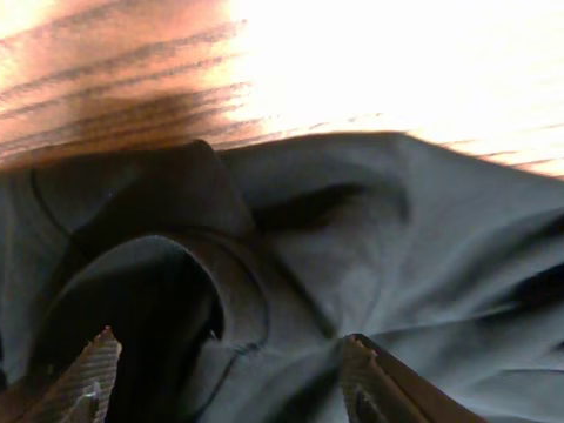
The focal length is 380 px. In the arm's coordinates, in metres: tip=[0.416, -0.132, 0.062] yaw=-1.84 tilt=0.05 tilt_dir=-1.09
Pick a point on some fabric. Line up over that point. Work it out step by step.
Fabric: pixel (247, 253)
Where the gripper would land: (225, 290)
Gap right in the image ≈ 0.007 m
Gap up in the image ≈ 0.003 m
Image right, in the arm's axes = (cos(yaw), sin(yaw)) = (cos(-1.84), sin(-1.84)) = (-0.266, -0.964)
Image up, in the arm's axes = (-sin(yaw), cos(yaw)) = (0.964, -0.266)
Move = gap right × image right + gap up × image up = 0.007 × (-0.266, -0.964) + 0.003 × (0.964, -0.266) = (0.001, -0.008) m
Target = tip + move = (0.416, -0.132) + (0.001, -0.008) = (0.417, -0.140) m
Length of the move = √(0.001² + (-0.008)²) = 0.008 m
Already lined up (within 0.02 m)? 0.008 < 0.02, so yes
